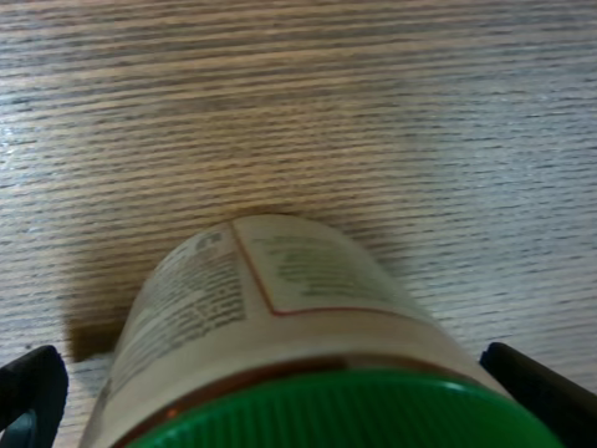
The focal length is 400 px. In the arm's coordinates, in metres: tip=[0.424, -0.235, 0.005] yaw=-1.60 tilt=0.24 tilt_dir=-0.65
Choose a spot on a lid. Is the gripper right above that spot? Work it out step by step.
Lid: pixel (350, 408)
Going straight down, the gripper lands at: (262, 329)
Error right in the image ≈ 0.003 m
Error up in the image ≈ 0.023 m (measured in the arm's xy plane; from this camera angle, the point appears below the landing spot)
Image right, in the arm's axes = (cos(yaw), sin(yaw)) = (cos(-1.60), sin(-1.60)) = (-0.029, -1.000)
Image up, in the arm's axes = (-sin(yaw), cos(yaw)) = (1.000, -0.029)
Move = error right · image right + error up · image up = 0.003 · (-0.029, -1.000) + 0.023 · (1.000, -0.029) = (0.023, -0.004) m
Goal = tip + move = (0.424, -0.235) + (0.023, -0.004) = (0.447, -0.239) m
Distance to move = √(0.023² + (-0.004)²) = 0.023 m
Lined up (within 0.02 m)? 0.023 ≥ 0.02, so no
